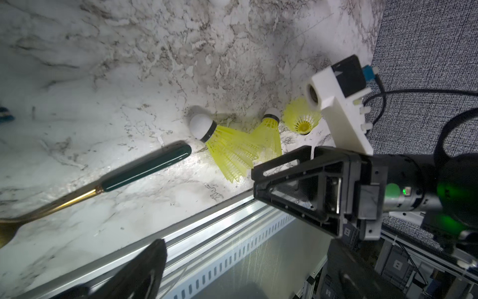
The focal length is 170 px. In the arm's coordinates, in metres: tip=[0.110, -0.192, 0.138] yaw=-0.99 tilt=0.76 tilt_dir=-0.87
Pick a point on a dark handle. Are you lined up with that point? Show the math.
Dark handle: pixel (178, 154)
Going straight down, the gripper lands at: (163, 168)
Gap right in the picture ≈ 0.016 m
Gap up in the picture ≈ 0.015 m
Picture right, in the arm's axes = (cos(yaw), sin(yaw)) = (cos(-0.99), sin(-0.99)) = (0.549, -0.836)
Picture up, in the arm's axes = (-sin(yaw), cos(yaw)) = (0.836, 0.549)
Move = gap right * picture right + gap up * picture up = 0.016 * (0.549, -0.836) + 0.015 * (0.836, 0.549) = (0.021, -0.005) m
Goal = tip + move = (0.110, -0.192) + (0.021, -0.005) = (0.131, -0.197) m
Distance to move = sqrt(0.021^2 + (-0.005)^2) = 0.022 m
Lined up (within 0.02 m)? 0.022 >= 0.02, so no
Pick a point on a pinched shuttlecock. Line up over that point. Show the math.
Pinched shuttlecock: pixel (233, 147)
Going straight down, the gripper lands at: (163, 168)
Gap right in the picture ≈ 0.064 m
Gap up in the picture ≈ 0.018 m
Picture right, in the arm's axes = (cos(yaw), sin(yaw)) = (cos(-0.99), sin(-0.99)) = (0.549, -0.836)
Picture up, in the arm's axes = (-sin(yaw), cos(yaw)) = (0.836, 0.549)
Move = gap right * picture right + gap up * picture up = 0.064 * (0.549, -0.836) + 0.018 * (0.836, 0.549) = (0.050, -0.044) m
Goal = tip + move = (0.110, -0.192) + (0.050, -0.044) = (0.160, -0.236) m
Distance to move = sqrt(0.050^2 + (-0.044)^2) = 0.067 m
Lined up already (within 0.02 m)? 0.067 >= 0.02, so no
